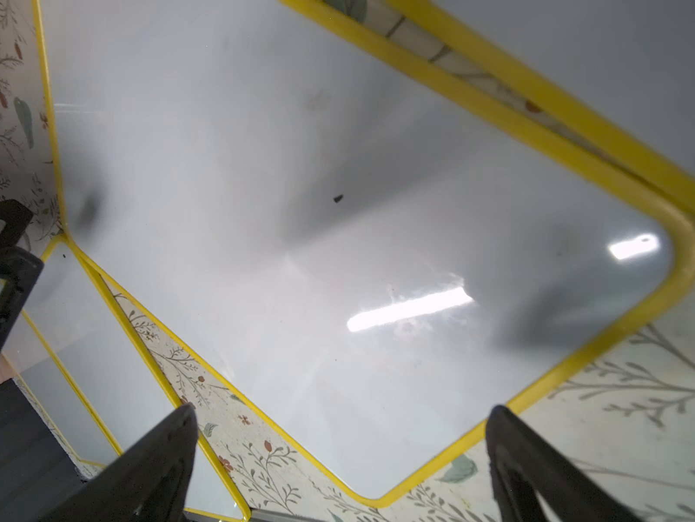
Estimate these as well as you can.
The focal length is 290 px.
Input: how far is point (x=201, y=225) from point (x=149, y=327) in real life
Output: 127 mm
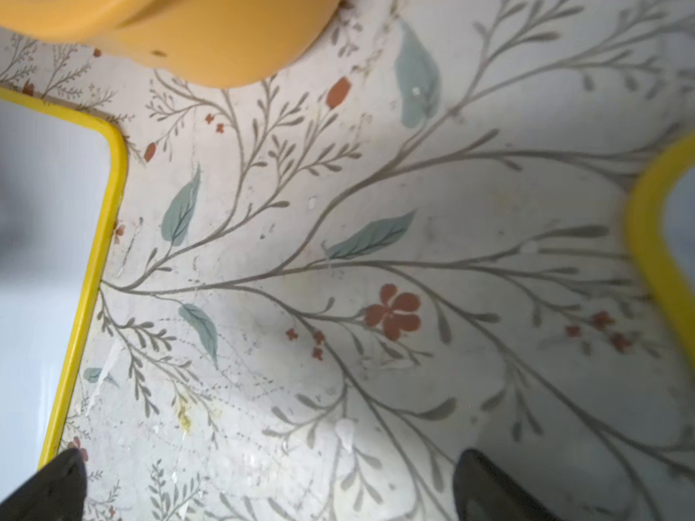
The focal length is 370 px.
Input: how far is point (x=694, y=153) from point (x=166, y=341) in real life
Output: 165 mm
